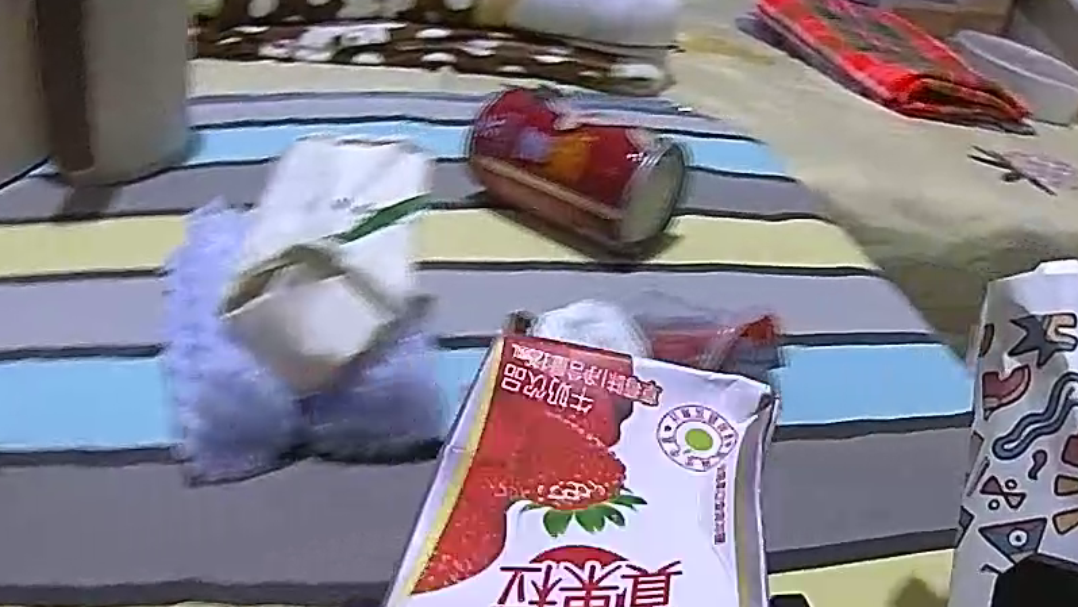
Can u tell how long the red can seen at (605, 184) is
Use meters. It measures roughly 0.093 metres.
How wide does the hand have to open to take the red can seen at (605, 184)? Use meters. Somewhere near 0.046 metres.
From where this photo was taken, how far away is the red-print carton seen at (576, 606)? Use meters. Roughly 0.106 metres.
